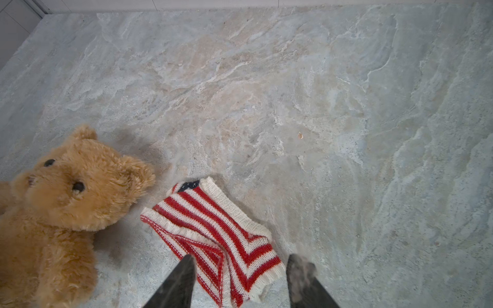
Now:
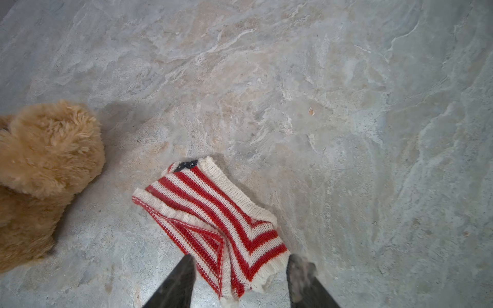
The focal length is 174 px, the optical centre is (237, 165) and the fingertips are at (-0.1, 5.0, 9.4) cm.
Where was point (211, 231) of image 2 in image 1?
[212, 246]
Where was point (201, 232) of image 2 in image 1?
[202, 247]
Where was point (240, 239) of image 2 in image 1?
[238, 253]
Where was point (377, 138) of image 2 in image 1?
[358, 159]
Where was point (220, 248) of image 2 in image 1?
[220, 261]
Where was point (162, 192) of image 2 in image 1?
[168, 210]
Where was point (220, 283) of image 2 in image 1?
[220, 294]
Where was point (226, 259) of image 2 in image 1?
[226, 271]
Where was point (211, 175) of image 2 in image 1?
[211, 194]
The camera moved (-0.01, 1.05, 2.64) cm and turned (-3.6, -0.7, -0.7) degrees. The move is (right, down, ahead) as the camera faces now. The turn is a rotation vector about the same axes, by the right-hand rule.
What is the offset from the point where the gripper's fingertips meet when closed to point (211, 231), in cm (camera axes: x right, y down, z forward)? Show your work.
In image 1: (212, 246)
Lens distortion: small
With the camera's turn undone = (212, 246) rotated by (3.6, 0.7, 0.7) degrees = (214, 233)
Shift in x = 214 - 211 = 3 px, too small to triangulate
Estimated depth ≈ 20.3 cm
Right of the camera ≈ -3.0 cm
Down from the camera ≈ 7.2 cm
From the fingertips = (right, down, depth) - fingertips = (-3.0, 7.2, 20.3) - (-0.1, 5.0, 9.4) = (-2.9, 2.2, 10.9) cm
Would the fingertips close on that exact spot? no
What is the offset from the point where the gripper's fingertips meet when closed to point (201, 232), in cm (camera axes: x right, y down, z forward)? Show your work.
In image 1: (202, 247)
Lens distortion: small
With the camera's turn undone = (202, 247) rotated by (3.6, 0.7, 0.7) degrees = (204, 233)
Shift in x = 204 - 201 = 3 px, too small to triangulate
Estimated depth ≈ 20.4 cm
Right of the camera ≈ -4.2 cm
Down from the camera ≈ 7.4 cm
From the fingertips = (right, down, depth) - fingertips = (-4.2, 7.4, 20.4) - (-0.1, 5.0, 9.4) = (-4.1, 2.4, 11.0) cm
Would the fingertips close on that exact spot? no
